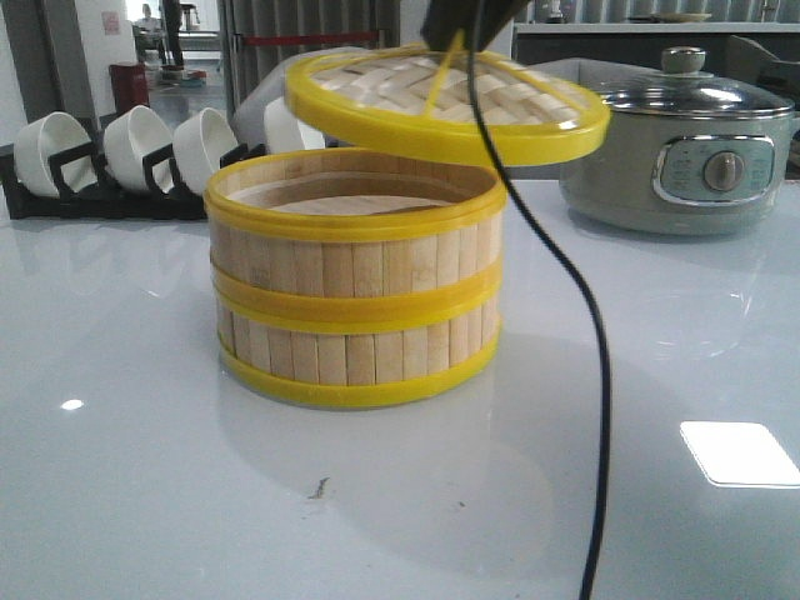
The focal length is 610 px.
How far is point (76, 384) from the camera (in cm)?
43.4
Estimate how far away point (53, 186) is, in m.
0.755
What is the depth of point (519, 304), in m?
0.551
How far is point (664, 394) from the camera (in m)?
0.420
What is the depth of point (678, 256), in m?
0.662
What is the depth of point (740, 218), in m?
0.657
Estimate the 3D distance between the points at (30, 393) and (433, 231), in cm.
29.9
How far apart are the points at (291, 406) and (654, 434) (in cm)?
23.0
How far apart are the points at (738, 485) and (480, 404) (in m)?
0.154
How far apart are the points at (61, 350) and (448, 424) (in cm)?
30.9
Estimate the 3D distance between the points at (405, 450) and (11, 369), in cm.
30.5
